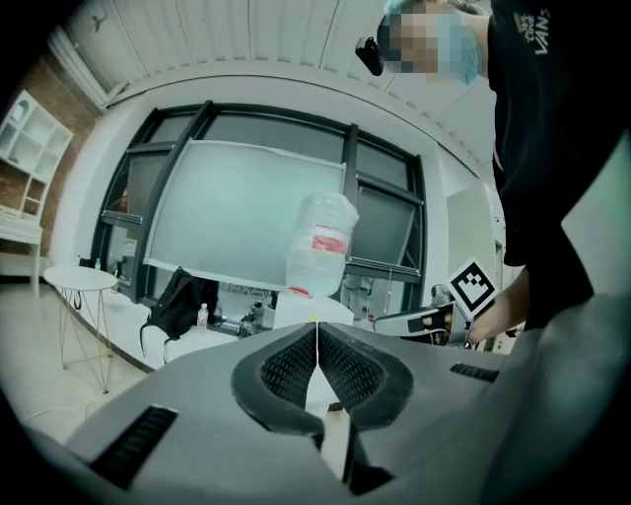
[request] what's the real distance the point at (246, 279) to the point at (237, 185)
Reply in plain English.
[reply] 89 cm
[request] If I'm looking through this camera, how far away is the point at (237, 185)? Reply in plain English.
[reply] The point at (237, 185) sits about 125 cm away.
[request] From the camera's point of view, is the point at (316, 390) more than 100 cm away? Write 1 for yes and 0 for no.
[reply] 0
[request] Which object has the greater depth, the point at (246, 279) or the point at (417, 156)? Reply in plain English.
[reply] The more distant is the point at (417, 156).
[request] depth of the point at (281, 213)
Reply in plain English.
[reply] Maybe 132 cm.
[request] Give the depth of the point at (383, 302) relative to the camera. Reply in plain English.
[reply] The camera is 160 cm from the point at (383, 302).
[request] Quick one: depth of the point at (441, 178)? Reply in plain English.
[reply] About 135 cm.
